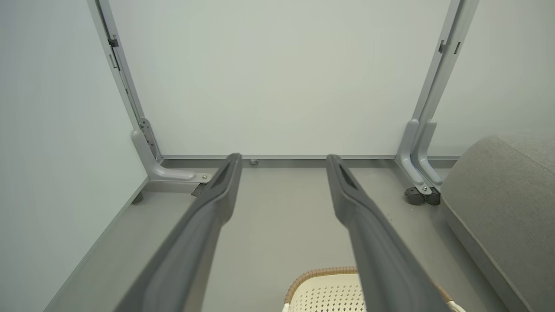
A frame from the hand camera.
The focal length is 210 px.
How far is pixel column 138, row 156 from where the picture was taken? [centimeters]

Looks like 66.7 centimeters.

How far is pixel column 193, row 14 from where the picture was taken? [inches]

The camera is 22.8 inches from pixel column 193, row 14.

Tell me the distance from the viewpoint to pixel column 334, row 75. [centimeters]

About 67.7 centimeters.

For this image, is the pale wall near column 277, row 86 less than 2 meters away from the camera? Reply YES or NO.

YES

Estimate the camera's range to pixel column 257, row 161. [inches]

36.6 inches or so.

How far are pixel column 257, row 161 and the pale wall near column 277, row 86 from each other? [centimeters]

They're about 36.2 centimeters apart.

